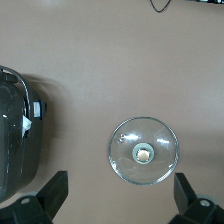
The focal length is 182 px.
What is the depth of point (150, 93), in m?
0.620
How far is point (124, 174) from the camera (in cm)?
62.7
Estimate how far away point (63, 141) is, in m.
0.633
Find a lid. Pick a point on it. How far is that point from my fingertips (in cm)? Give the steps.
Where the fingertips would meet: at (121, 182), depth ≈ 16.4 cm
Lid: at (161, 161), depth ≈ 62.1 cm
Forward = object depth - fingertip depth = 62.1 - 16.4 = 45.7 cm
Right of the fingertips ≈ 11.0 cm
Down from the fingertips ≈ 10.0 cm
Total distance = √(forward² + right² + down²) = √(45.7² + 11.0² + 10.0²) = 48.1 cm
